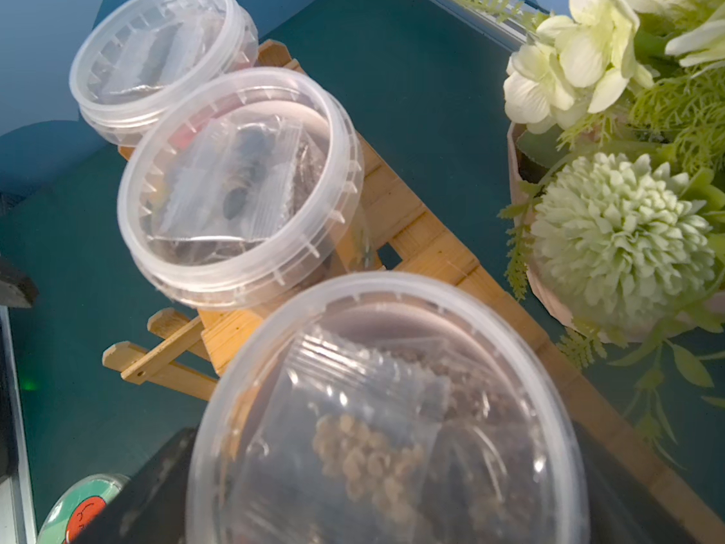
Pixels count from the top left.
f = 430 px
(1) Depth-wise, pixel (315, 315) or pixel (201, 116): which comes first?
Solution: Looking at pixel (315, 315) and pixel (201, 116), the camera sits closer to pixel (315, 315).
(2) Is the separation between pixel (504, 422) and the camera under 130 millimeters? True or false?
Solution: True
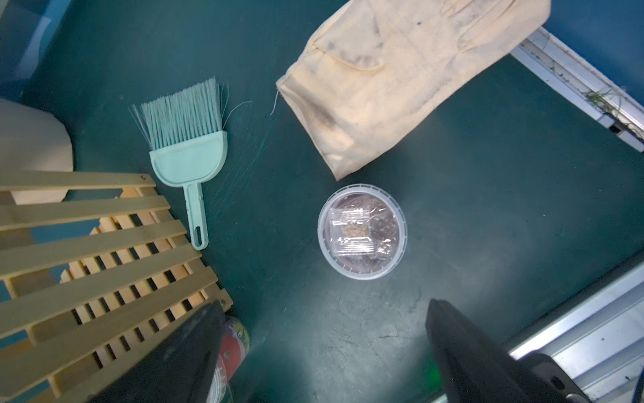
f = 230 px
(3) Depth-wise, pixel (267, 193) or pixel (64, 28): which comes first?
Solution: Looking at pixel (267, 193) and pixel (64, 28), the camera sits closer to pixel (267, 193).
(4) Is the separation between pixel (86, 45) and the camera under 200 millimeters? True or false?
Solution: False
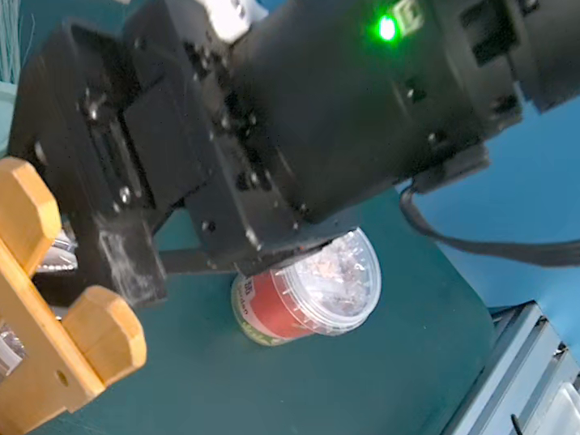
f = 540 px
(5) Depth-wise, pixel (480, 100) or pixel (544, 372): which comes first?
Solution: Looking at pixel (480, 100) and pixel (544, 372), the camera sits closer to pixel (480, 100).
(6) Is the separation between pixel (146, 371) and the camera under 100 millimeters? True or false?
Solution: False
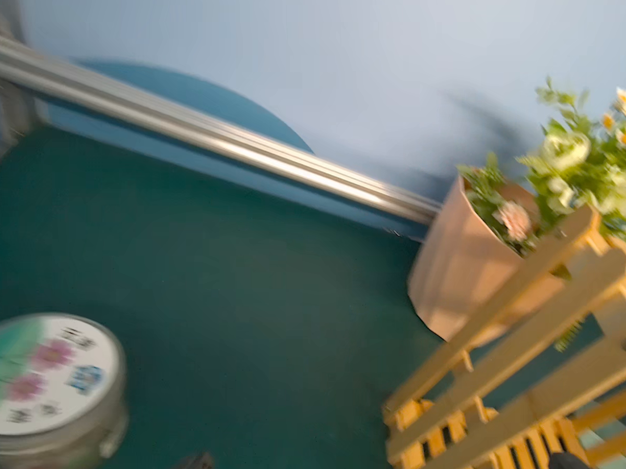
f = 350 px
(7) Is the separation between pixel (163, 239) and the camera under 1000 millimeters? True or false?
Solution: True
